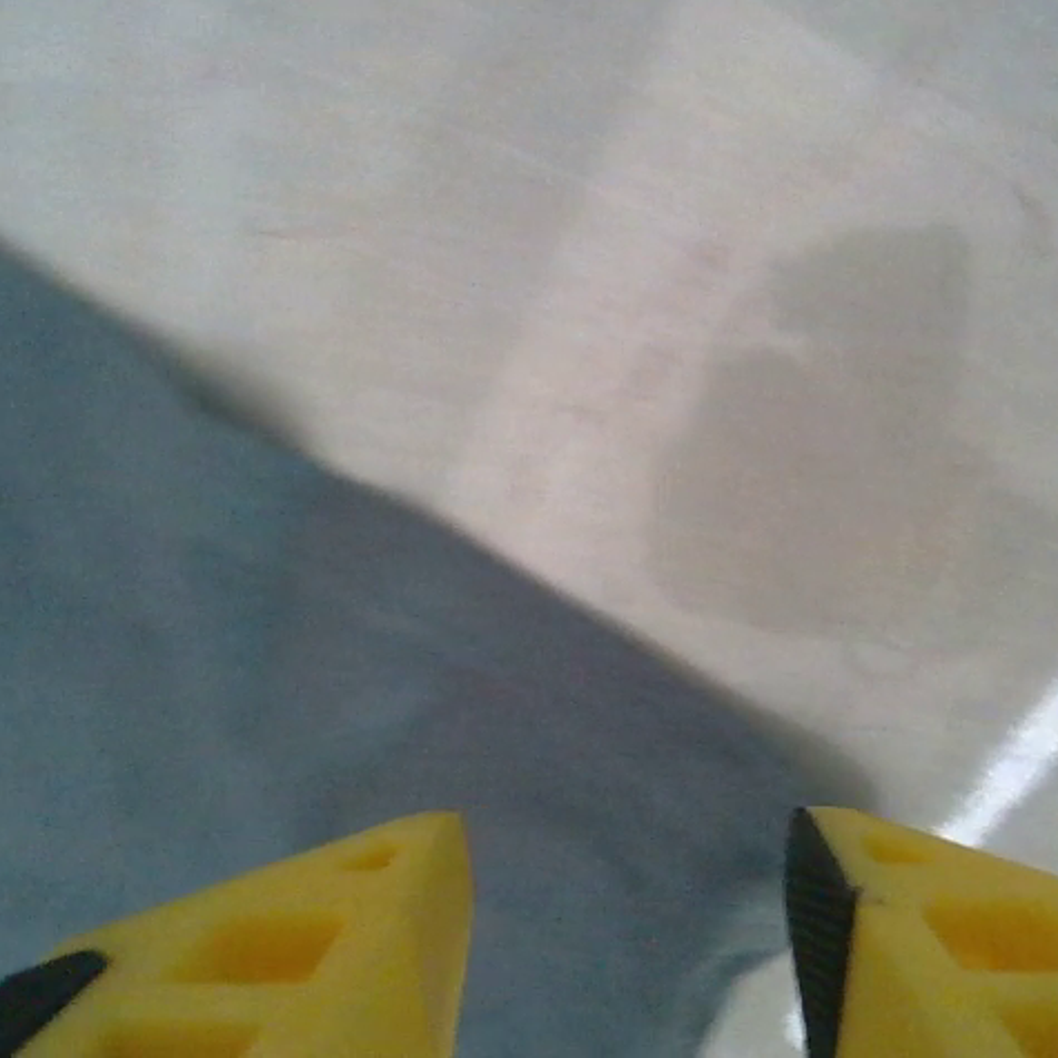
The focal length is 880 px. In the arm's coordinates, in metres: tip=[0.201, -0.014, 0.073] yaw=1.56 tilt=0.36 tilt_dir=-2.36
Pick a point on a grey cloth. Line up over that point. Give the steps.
Grey cloth: pixel (206, 658)
Spot straight below the gripper: (720, 649)
Offset right in the image ≈ -0.110 m
Offset up in the image ≈ -0.011 m
Image right, in the arm's axes = (cos(yaw), sin(yaw)) = (cos(1.56), sin(1.56)) = (0.011, 1.000)
Image up, in the arm's axes = (-sin(yaw), cos(yaw)) = (-1.000, 0.011)
Move = offset right · image right + offset up · image up = -0.110 · (0.011, 1.000) + (-0.011) · (-1.000, 0.011) = (0.010, -0.110) m
New position = tip + move = (0.201, -0.014) + (0.010, -0.110) = (0.211, -0.124) m
Length of the move = √(0.010² + (-0.110)²) = 0.110 m
Lined up before the move (within 0.02 m)? 0.110 ≥ 0.02, so no
